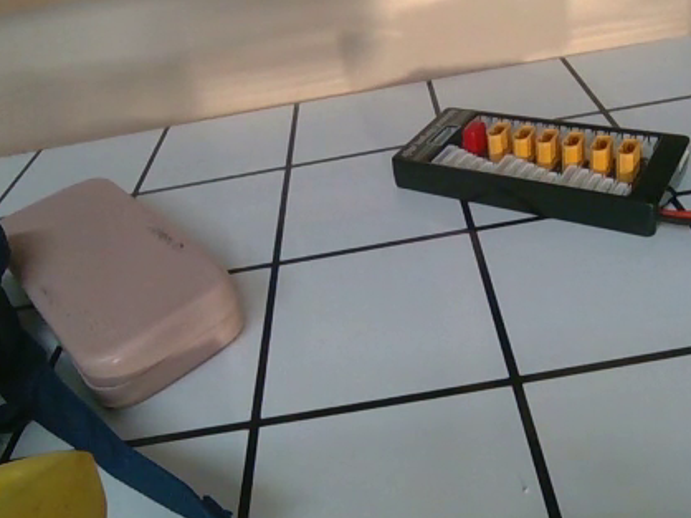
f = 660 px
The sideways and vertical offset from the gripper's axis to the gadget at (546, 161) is 2.7 in to the right and 1.6 in down.
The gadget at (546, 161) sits 10.3 in from the gripper's fingertips.
